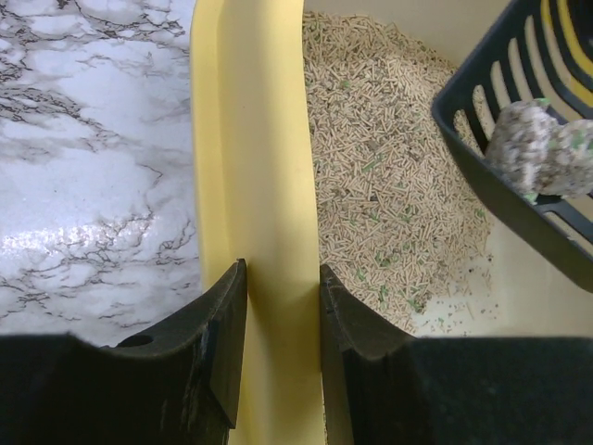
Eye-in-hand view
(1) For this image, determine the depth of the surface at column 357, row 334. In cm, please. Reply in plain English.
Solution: I'd estimate 7.9 cm.
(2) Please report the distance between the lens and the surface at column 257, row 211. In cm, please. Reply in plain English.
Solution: Close to 13.2 cm.
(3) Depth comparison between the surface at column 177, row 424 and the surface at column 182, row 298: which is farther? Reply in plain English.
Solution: The farther one is the surface at column 182, row 298.
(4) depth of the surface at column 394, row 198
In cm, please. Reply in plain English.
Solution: 27.2 cm.
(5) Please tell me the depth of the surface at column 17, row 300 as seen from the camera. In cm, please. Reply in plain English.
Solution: Its depth is about 20.6 cm.
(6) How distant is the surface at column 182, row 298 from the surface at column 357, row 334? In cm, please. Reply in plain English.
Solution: Approximately 18.2 cm.
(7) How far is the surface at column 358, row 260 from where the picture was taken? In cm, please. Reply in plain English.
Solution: 26.8 cm.
